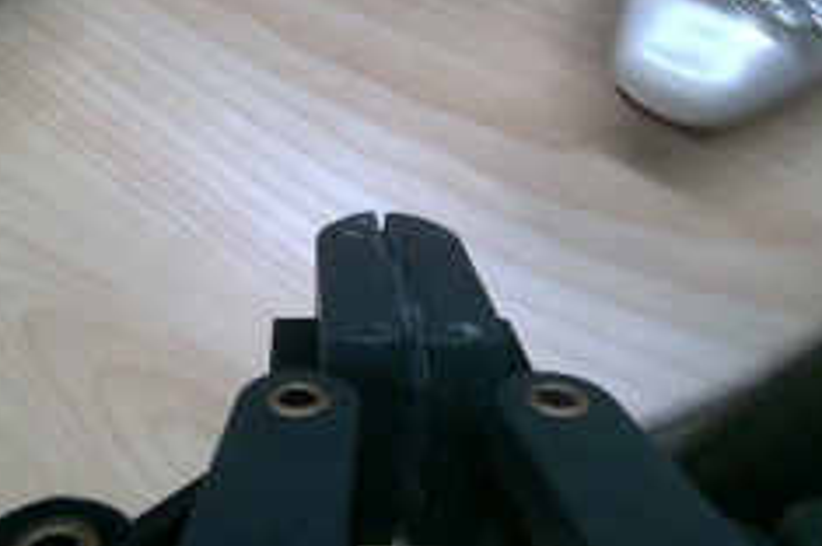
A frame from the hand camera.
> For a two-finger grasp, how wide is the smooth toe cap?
1.0 in
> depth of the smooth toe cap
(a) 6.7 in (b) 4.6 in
a
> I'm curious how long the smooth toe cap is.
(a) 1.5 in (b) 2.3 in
a
